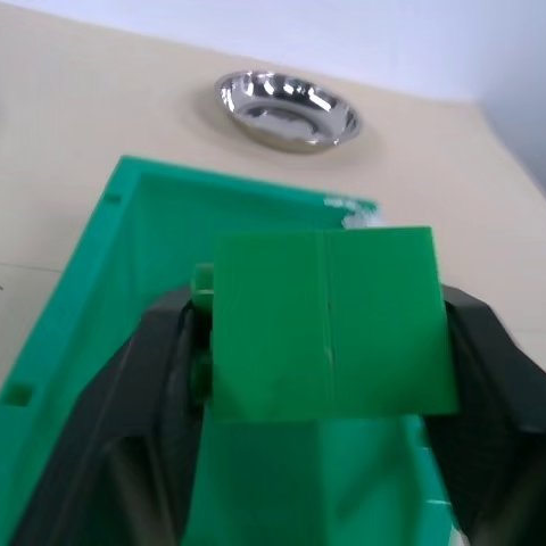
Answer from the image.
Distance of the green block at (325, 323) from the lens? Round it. The depth is 3 inches.
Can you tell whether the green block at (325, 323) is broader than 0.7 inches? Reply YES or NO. YES.
